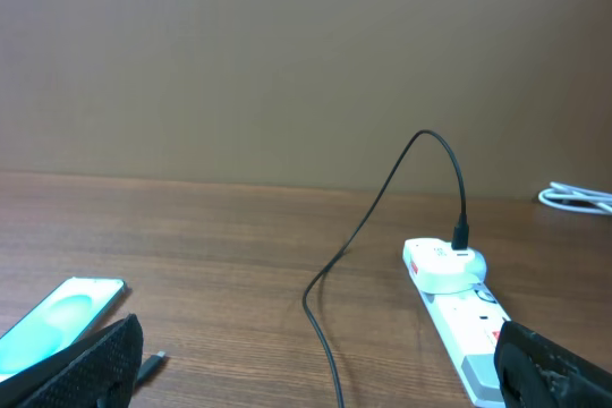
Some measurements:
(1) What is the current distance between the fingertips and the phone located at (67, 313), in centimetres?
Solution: About 36 cm from the phone located at (67, 313).
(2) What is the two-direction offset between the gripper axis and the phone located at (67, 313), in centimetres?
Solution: Go 24 cm left and 17 cm down.
